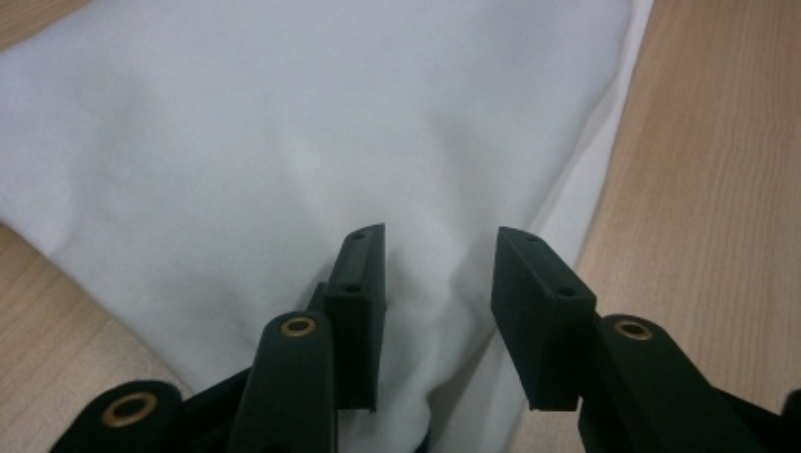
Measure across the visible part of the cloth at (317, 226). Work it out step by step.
Actual size ≈ 16.2 cm
Endpoints: (10, 226), (588, 226)
Size in the image = 588 − 10 = 578 px
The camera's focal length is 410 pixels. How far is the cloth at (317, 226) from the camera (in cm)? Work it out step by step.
Depth = focal length × actual size ÷ size in the image = 410 × 16.2 ÷ 578 = 11.5 cm
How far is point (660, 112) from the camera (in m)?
0.166
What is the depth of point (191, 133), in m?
0.114
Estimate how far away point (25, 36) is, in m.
0.153
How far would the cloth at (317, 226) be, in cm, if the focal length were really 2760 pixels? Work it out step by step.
Depth = focal length × actual size ÷ size in the image = 2760 × 16.2 ÷ 578 = 77.4 cm
